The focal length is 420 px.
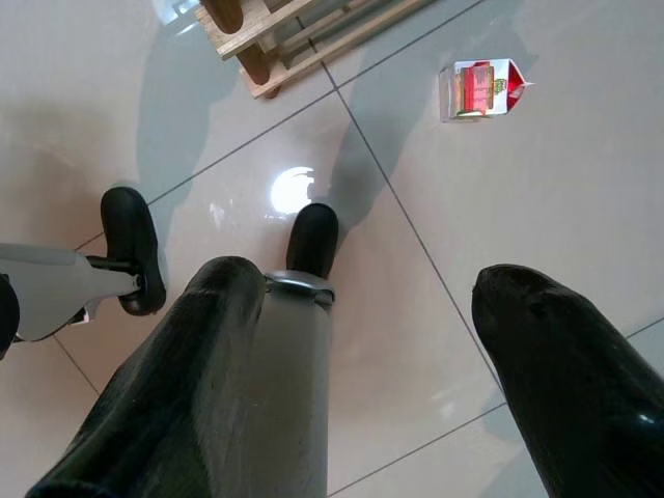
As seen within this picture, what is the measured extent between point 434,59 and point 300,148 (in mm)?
231

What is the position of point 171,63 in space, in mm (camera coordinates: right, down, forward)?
(-230, -267, 579)

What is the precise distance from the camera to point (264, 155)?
61.0 cm

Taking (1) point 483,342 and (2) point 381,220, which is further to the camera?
(2) point 381,220

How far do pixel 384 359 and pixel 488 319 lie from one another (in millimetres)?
601

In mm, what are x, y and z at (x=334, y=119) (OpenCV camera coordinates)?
(3, -192, 600)

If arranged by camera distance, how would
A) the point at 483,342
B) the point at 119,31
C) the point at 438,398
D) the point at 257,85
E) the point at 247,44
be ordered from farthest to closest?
the point at 438,398
the point at 119,31
the point at 257,85
the point at 247,44
the point at 483,342

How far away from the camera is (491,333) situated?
93 millimetres

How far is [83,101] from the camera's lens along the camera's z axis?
0.59 metres

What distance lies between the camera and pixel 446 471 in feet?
2.33

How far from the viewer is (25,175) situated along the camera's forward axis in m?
0.61

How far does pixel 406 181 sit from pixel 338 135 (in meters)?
0.12

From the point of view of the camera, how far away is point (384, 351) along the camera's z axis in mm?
668

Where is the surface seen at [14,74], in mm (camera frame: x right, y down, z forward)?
(-456, -254, 580)

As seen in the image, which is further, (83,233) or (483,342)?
(83,233)

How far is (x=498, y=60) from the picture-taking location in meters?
0.52

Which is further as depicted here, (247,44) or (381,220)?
(381,220)

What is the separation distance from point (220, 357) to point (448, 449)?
29.20 inches

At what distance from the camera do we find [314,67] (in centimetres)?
58.5

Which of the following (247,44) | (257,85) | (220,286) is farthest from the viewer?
(257,85)

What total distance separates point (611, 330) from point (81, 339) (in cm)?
76.8

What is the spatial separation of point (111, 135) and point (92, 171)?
0.06m

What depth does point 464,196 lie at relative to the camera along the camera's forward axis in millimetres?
620
